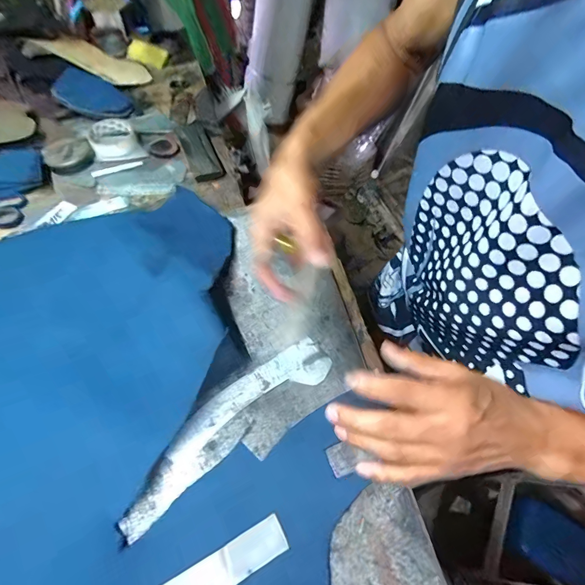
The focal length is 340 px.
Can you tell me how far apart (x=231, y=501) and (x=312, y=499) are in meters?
0.08

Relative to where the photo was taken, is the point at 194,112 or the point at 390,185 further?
the point at 390,185

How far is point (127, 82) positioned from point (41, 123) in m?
0.21

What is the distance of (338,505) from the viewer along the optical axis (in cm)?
35.0

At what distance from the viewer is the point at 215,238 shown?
0.50m

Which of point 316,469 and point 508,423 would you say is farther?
point 316,469

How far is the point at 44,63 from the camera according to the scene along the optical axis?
2.395 feet

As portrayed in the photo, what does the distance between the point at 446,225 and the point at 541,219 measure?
10.8 centimetres

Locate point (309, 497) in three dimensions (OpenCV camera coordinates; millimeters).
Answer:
(18, 215, 355)

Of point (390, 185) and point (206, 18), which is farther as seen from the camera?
point (390, 185)

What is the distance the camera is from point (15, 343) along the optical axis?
43.3cm

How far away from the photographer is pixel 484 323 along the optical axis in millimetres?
278

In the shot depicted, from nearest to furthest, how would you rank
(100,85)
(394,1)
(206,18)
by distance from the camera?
(100,85) < (206,18) < (394,1)

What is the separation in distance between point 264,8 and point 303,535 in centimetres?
219.1

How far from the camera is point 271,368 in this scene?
16.56 inches

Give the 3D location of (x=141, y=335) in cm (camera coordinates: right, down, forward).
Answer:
(-21.2, 6.0, 47.4)

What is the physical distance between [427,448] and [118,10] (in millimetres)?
1130

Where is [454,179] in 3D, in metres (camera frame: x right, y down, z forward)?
(0.131, -0.092, 0.275)

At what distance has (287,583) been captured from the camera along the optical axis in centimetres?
31.7

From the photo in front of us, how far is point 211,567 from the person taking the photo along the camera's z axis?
1.055 ft

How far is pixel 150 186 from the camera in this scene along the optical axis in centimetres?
60.1

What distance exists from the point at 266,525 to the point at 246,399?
0.418 ft

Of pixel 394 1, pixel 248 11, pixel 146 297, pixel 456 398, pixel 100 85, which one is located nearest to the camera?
pixel 456 398
